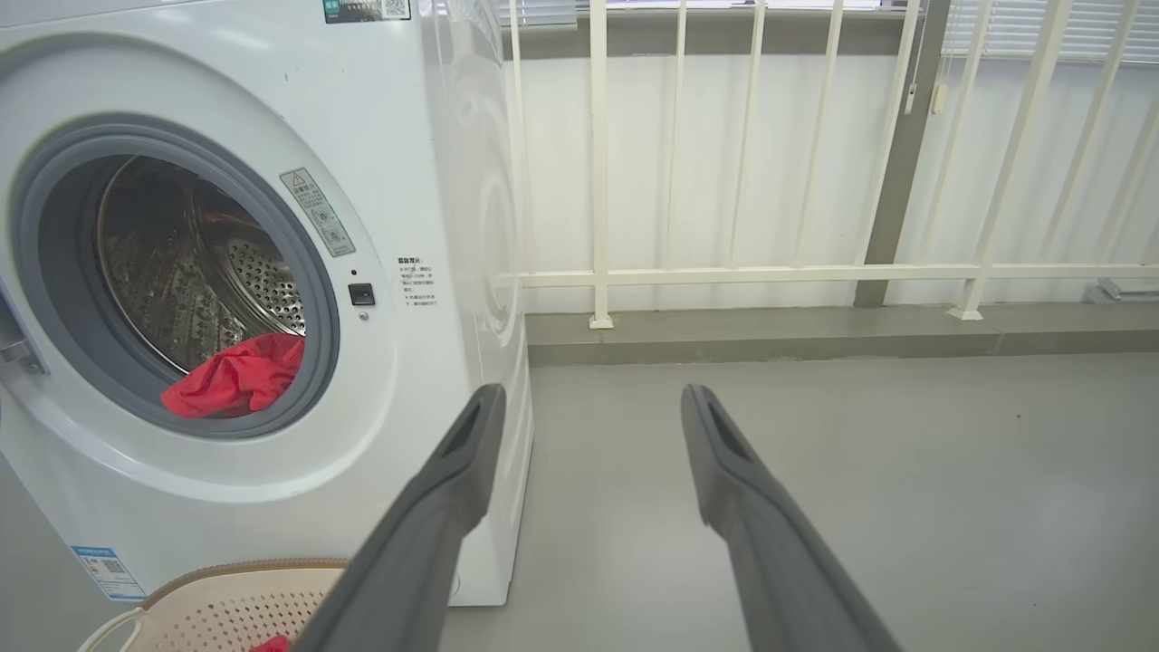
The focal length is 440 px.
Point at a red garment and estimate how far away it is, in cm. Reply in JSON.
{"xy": [239, 381], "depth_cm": 48.1}
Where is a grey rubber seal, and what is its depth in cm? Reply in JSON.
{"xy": [82, 150], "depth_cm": 37.1}
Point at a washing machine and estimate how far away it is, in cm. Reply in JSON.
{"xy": [255, 148], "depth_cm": 37.5}
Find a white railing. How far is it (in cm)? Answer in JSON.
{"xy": [983, 268], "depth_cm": 129.5}
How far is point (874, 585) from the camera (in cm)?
62.4
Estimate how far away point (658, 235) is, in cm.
138.6
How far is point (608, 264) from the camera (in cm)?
141.9
